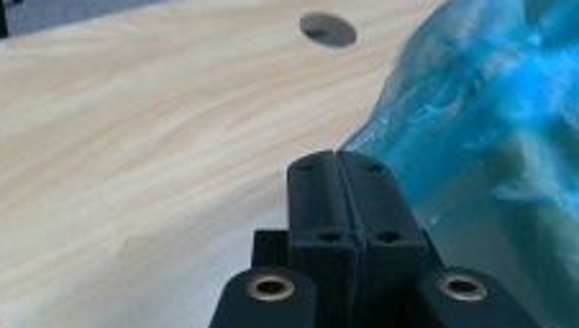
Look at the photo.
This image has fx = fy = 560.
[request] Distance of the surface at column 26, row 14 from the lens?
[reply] approx. 134.9 cm
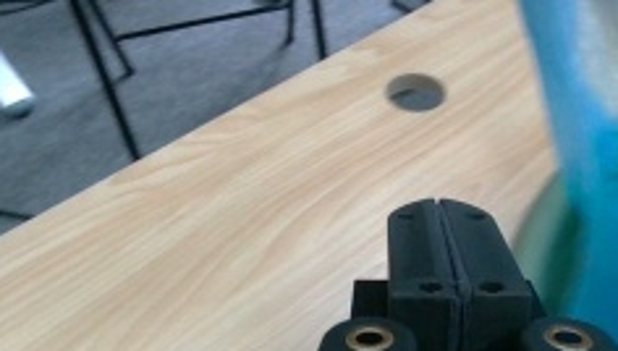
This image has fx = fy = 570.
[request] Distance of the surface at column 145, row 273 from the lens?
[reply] approx. 37.2 cm
